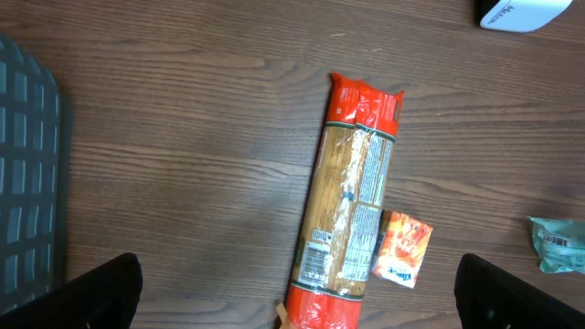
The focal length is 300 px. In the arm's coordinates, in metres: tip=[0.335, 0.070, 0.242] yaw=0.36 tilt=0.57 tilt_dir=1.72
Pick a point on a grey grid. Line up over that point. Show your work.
Grey grid: pixel (29, 91)
Going straight down, the gripper lands at: (264, 216)
Gap right in the image ~ -0.199 m
Gap up in the image ~ 0.107 m
Image right, in the arm's axes = (cos(yaw), sin(yaw)) = (cos(0.36), sin(0.36)) = (0.936, 0.352)
Image up, in the arm's axes = (-sin(yaw), cos(yaw)) = (-0.352, 0.936)
Move = gap right * image right + gap up * image up = -0.199 * (0.936, 0.352) + 0.107 * (-0.352, 0.936) = (-0.224, 0.030) m
Target = tip + move = (0.335, 0.070) + (-0.224, 0.030) = (0.111, 0.100) m
Distance to move = sqrt((-0.224)**2 + 0.030**2) = 0.226 m
Lined up before the move (within 0.02 m)? 0.226 >= 0.02, so no
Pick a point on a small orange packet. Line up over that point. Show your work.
Small orange packet: pixel (405, 233)
Going straight down, the gripper lands at: (264, 216)
Gap right in the image ~ 0.158 m
Gap up in the image ~ -0.017 m
Image right, in the arm's axes = (cos(yaw), sin(yaw)) = (cos(0.36), sin(0.36)) = (0.936, 0.352)
Image up, in the arm's axes = (-sin(yaw), cos(yaw)) = (-0.352, 0.936)
Move = gap right * image right + gap up * image up = 0.158 * (0.936, 0.352) + (-0.017) * (-0.352, 0.936) = (0.154, 0.040) m
Target = tip + move = (0.335, 0.070) + (0.154, 0.040) = (0.489, 0.110) m
Distance to move = sqrt(0.154**2 + 0.040**2) = 0.159 m
Lined up before the move (within 0.02 m)? 0.159 >= 0.02, so no
